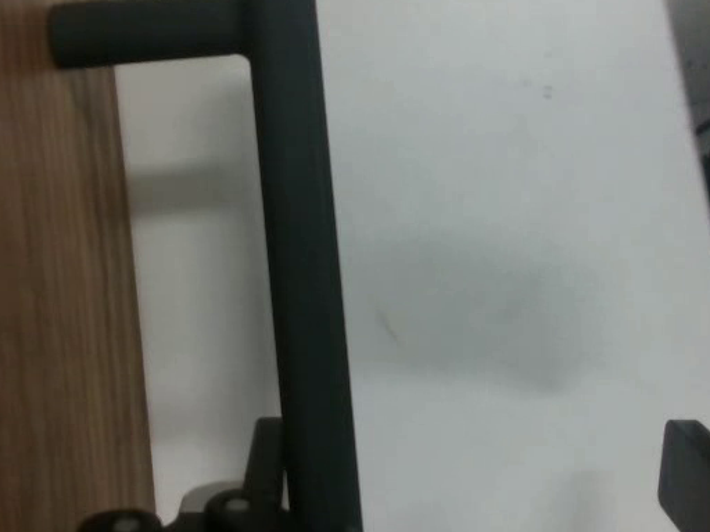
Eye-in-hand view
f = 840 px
**Question:** Tell me the distance between the spot at pixel 382,284 and the spot at pixel 664,78. Use centimeters. Reply in plain English.
**Answer:** The distance is about 10.3 cm.

**Question:** Depth estimate for the spot at pixel 598,345, please. Use centimeters. Reply in plain English.
**Answer:** It's roughly 25.2 cm from the lens.

**Question:** Compute the depth of the spot at pixel 382,284 in camera coordinates. Use centimeters. Reply in plain English.
**Answer:** Roughly 25.2 cm.

**Question:** Where along the depth axis is the spot at pixel 558,107, counting from the camera? Use centimeters. Reply in plain English.
**Answer:** The camera is 25.5 cm from the spot at pixel 558,107.

